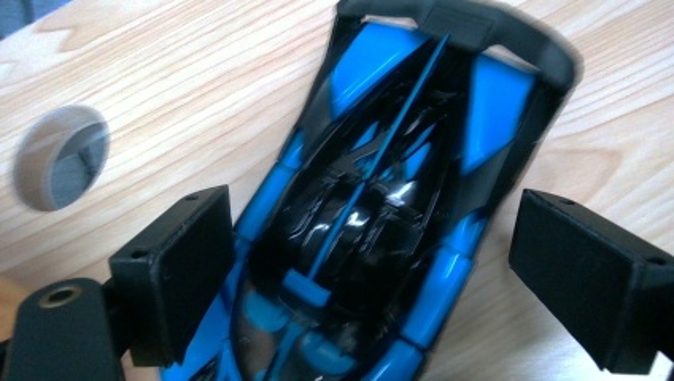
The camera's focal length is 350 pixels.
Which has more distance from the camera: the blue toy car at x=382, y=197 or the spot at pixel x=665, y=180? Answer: The spot at pixel x=665, y=180.
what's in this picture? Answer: a shiny blue and black toy car sits on a light wooden surface with a round hole in it, between the black jaws of a gripper.
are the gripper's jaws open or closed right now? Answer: open
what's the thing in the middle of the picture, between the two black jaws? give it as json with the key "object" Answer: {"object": "blue and black toy car"}
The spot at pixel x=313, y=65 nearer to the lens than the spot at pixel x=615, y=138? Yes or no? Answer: No.
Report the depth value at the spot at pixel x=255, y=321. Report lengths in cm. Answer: 8.4 cm.
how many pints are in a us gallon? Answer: there are 8 pints in a us gallon.
